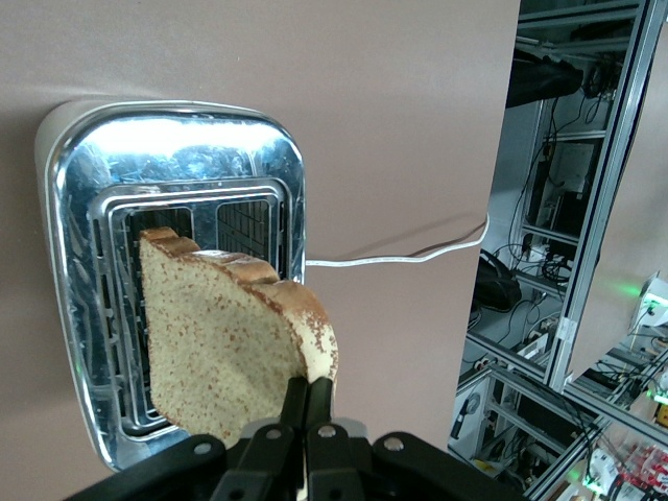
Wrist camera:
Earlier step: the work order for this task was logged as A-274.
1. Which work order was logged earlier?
A-274
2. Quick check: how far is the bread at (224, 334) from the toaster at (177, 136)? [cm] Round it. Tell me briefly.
Around 11 cm, point to point.
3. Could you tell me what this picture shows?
A black gripper holds a slice of bread over a shiny toaster on a plain surface, with metal framing and cables off to the right.
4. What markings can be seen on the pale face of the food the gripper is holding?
Small reddish-brown speckles
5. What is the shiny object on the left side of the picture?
It is a toaster with a shiny metallic top.
